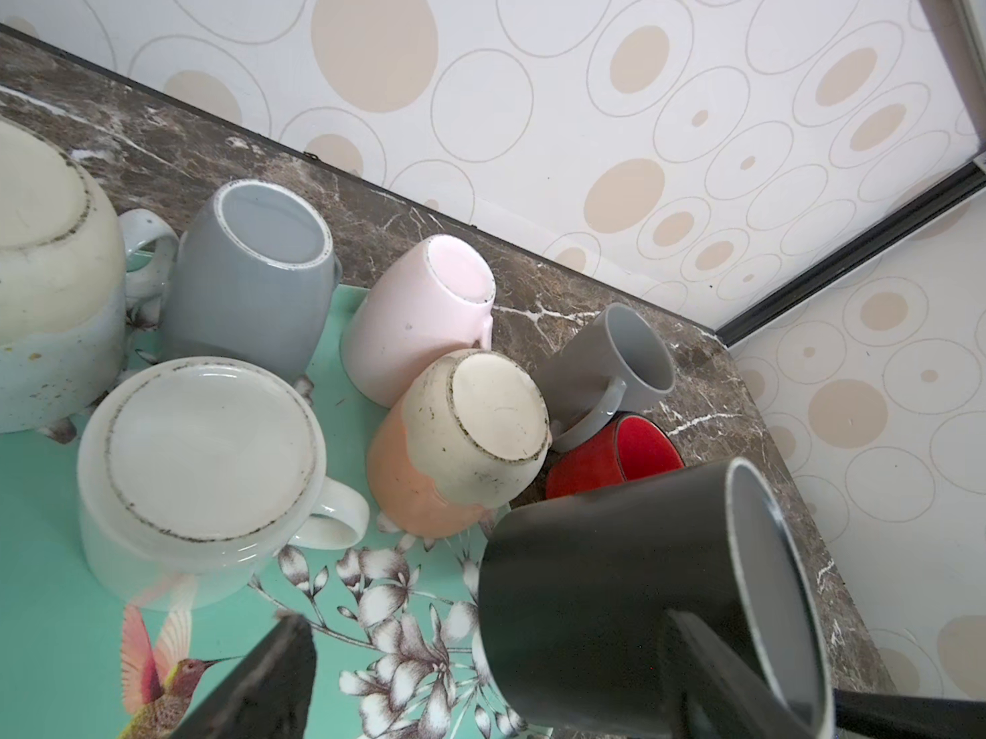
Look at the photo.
Operator: For an observer opposite the camera and looking at it, does the white mug at pixel (x=206, y=487) appear to the right of the red mug at pixel (x=581, y=467)?
Robot: Yes.
Operator: Two claims: the grey mug at pixel (x=612, y=373) is to the left of the pink mug at pixel (x=420, y=316), or the grey mug at pixel (x=612, y=373) is to the right of the pink mug at pixel (x=420, y=316), from the camera's view. Which direction appears in the false claim: right or left?
Robot: Left.
Operator: If the pink mug at pixel (x=420, y=316) is handed over to where the grey mug at pixel (x=612, y=373) sits, which way does it travel in the image, right or left?
Robot: Right.
Operator: If the red mug at pixel (x=581, y=467) is handed over to where the white mug at pixel (x=206, y=487) sits, which way does it travel in the image, right or left?
Robot: Left.
Operator: Would the pink mug at pixel (x=420, y=316) need a longer hook than the white mug at pixel (x=206, y=487) to pull it in to the camera?
Robot: Yes.
